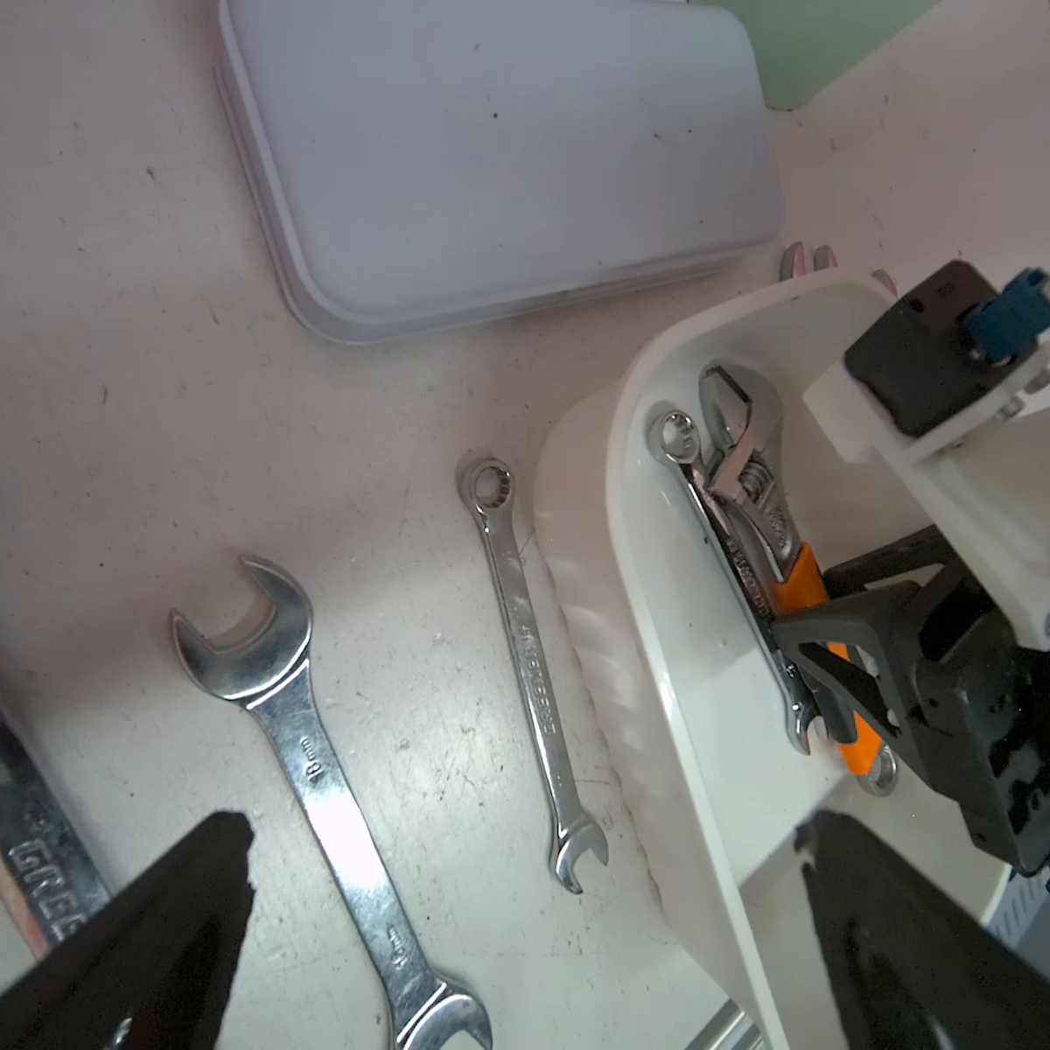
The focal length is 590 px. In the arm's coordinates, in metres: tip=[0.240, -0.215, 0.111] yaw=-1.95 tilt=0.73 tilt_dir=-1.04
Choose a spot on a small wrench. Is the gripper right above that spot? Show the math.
Small wrench: at (486, 479)
Going straight down, the gripper lands at: (370, 714)
Error right in the picture ≈ 0.038 m
Error up in the picture ≈ 0.071 m
Picture right, in the arm's axes = (cos(yaw), sin(yaw)) = (cos(-1.95), sin(-1.95)) = (-0.370, -0.929)
Picture up, in the arm's axes = (-sin(yaw), cos(yaw)) = (0.929, -0.370)
Move = error right × picture right + error up × picture up = 0.038 × (-0.370, -0.929) + 0.071 × (0.929, -0.370) = (0.052, -0.062) m
Target = tip + move = (0.240, -0.215) + (0.052, -0.062) = (0.292, -0.277) m
Length of the move = √(0.052² + (-0.062)²) = 0.081 m
Lined up (within 0.02 m)? 0.081 ≥ 0.02, so no
